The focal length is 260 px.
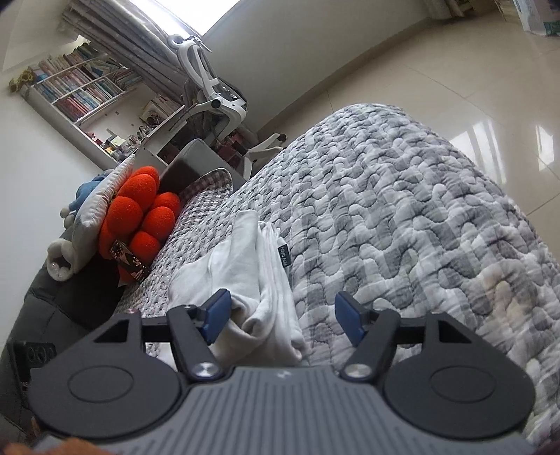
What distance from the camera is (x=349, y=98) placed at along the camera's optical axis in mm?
1528

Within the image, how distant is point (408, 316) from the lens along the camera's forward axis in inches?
5.06

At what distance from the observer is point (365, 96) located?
1378mm

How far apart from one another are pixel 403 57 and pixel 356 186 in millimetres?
1783

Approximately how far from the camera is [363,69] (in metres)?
1.700

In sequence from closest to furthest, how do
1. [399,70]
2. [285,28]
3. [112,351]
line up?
1. [112,351]
2. [399,70]
3. [285,28]

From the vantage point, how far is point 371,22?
4.843ft

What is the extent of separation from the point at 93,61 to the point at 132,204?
6.129ft

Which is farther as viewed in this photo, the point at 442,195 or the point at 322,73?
the point at 322,73

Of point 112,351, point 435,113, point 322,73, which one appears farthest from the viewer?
point 322,73

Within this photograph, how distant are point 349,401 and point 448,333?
0.048m

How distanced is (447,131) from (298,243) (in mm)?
841

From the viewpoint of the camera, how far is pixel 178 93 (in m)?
1.916

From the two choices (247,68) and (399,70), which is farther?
(247,68)

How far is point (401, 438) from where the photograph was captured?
0.035 m

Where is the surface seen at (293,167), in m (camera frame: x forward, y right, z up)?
(0.361, 0.017, 0.092)

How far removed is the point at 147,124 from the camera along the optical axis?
1.875m

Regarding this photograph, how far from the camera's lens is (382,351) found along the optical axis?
6.5 cm

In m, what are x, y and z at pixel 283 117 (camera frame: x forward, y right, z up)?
(2.165, 0.020, 1.029)

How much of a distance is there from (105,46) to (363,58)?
2.269 meters

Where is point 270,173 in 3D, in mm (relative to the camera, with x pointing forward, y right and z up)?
(419, -19, 96)

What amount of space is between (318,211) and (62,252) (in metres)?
1.076

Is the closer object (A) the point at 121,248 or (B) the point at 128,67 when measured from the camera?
(A) the point at 121,248
